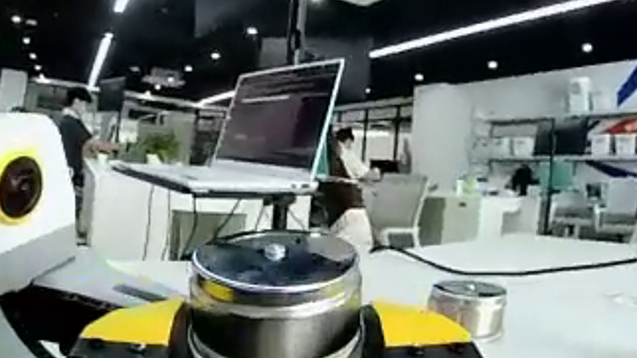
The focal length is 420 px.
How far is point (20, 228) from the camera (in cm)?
12.0
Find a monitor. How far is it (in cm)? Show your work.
Pixel: (283, 107)
Edges: (266, 166), (288, 67)
Apparent span = √((288 − 266)² + (166 − 67)²) = 101 px
True span ≈ 21.7 cm
Depth = focal length × true span ÷ apparent span = 420 × 21.7 ÷ 101 = 90.2 cm
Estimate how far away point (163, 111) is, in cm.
613.1
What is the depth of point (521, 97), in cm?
497.7
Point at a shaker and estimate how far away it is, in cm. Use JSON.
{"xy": [273, 295], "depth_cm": 9.3}
